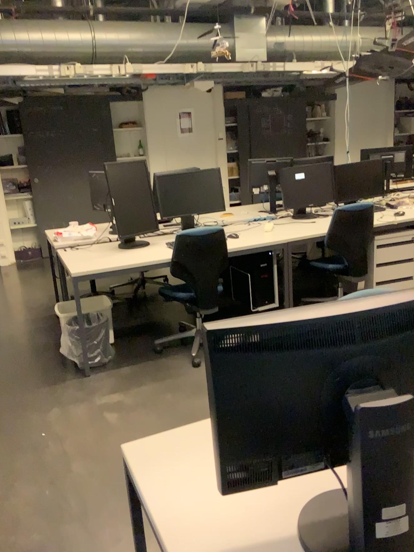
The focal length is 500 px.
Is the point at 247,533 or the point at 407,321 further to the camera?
the point at 247,533

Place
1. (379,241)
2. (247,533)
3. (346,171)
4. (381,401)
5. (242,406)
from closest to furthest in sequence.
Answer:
(381,401), (242,406), (247,533), (379,241), (346,171)

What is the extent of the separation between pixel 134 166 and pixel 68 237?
92 centimetres

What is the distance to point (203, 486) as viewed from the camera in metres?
1.18

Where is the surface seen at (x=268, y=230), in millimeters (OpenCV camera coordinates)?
(503, -374, 4060)

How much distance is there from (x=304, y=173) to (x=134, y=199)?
1632 mm

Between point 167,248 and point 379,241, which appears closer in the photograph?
point 167,248

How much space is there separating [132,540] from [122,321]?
2.67 m

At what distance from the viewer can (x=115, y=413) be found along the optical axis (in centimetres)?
289

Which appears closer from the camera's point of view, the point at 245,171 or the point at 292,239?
the point at 292,239

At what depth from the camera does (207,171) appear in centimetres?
411

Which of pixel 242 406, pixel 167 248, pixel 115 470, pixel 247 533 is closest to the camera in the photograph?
pixel 242 406

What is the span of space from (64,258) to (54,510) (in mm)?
1800

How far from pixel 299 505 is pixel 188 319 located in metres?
2.76

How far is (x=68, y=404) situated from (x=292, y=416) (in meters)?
2.38

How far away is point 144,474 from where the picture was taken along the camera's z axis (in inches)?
48.5

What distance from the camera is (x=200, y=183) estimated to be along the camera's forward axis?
4052 millimetres

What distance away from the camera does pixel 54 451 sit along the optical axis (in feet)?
8.49

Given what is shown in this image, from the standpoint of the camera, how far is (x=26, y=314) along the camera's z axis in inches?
181

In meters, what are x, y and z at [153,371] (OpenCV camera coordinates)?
(-0.36, 0.65, 3.41)

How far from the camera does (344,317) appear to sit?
0.92 metres

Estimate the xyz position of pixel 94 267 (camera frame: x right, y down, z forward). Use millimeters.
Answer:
(-734, -54, 3269)

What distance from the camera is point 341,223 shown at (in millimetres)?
3819
